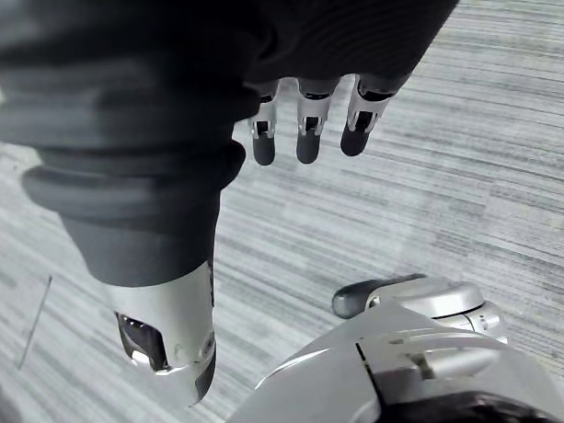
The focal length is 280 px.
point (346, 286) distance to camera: 56.2 cm.
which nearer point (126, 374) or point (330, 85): Point (330, 85).
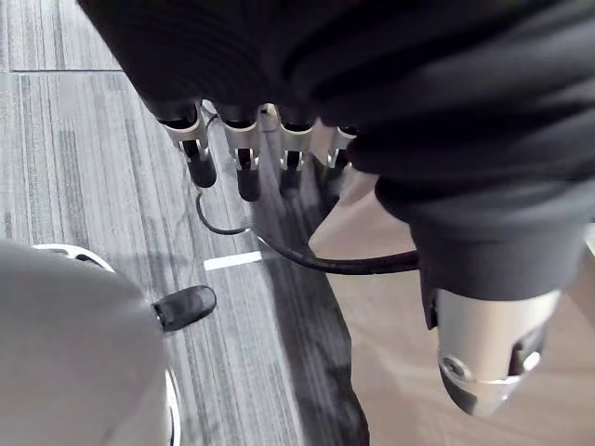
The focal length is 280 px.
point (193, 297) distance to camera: 56.5 cm.
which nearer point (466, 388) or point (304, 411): Point (466, 388).
